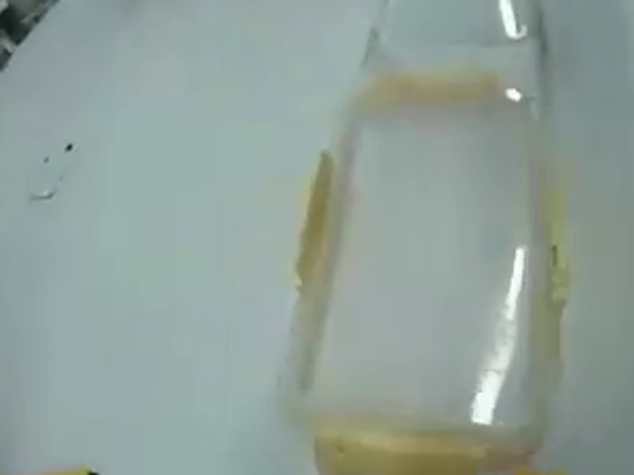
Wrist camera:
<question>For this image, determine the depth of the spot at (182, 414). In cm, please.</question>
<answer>approx. 19.5 centimetres</answer>
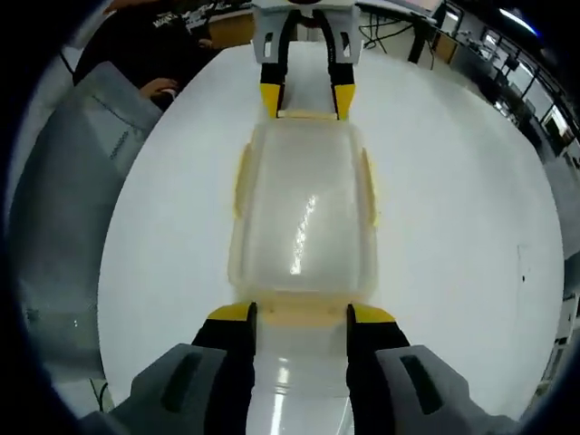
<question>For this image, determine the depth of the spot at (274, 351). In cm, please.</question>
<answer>approx. 11.8 centimetres</answer>
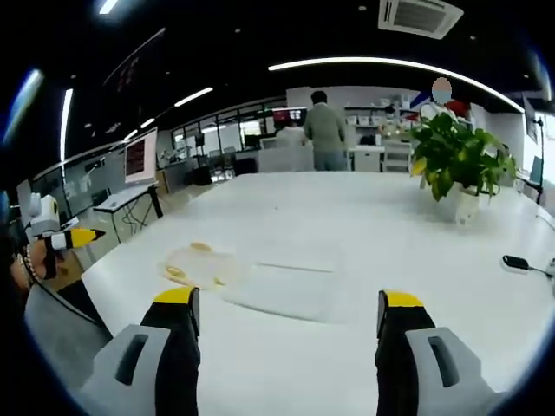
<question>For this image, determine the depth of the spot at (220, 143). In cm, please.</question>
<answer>approx. 550.4 centimetres</answer>
